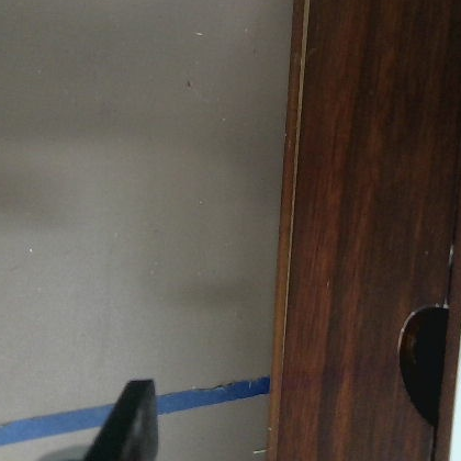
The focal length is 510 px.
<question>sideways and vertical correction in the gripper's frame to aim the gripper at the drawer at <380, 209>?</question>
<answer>Move 2.9cm right and 5.1cm up.</answer>
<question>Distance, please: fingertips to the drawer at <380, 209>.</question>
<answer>Close to 7.0cm.</answer>
